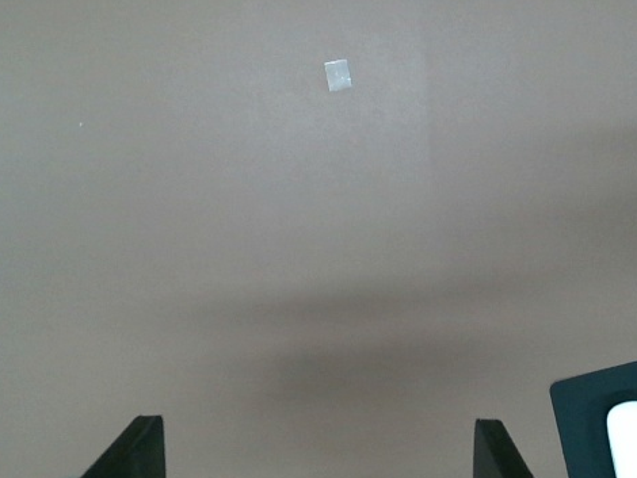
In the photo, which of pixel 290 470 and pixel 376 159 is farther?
pixel 290 470

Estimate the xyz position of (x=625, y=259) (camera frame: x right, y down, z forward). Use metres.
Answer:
(0.334, 0.022, 0.548)

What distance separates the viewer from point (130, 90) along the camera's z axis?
0.57m

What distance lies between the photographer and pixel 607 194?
21.31 inches

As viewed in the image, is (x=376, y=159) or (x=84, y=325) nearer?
(x=376, y=159)

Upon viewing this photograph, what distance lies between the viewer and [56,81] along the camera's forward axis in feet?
1.87

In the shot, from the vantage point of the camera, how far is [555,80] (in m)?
0.53

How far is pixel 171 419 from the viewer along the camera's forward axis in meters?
0.61

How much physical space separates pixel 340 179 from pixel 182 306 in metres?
0.22

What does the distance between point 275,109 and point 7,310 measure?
0.37 m

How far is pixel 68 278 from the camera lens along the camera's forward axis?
0.60 metres

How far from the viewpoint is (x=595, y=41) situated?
1.717ft

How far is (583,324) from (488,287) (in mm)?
114

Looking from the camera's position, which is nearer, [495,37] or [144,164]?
[495,37]

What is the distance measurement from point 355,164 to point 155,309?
27.2 centimetres

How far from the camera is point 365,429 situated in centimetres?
59.2

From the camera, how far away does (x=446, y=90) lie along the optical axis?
54.1 centimetres

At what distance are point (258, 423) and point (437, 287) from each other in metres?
0.25

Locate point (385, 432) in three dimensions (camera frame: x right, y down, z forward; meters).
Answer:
(0.076, 0.219, 0.591)

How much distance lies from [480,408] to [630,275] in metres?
0.22

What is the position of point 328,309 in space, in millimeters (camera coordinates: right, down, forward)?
(12, 77, 579)
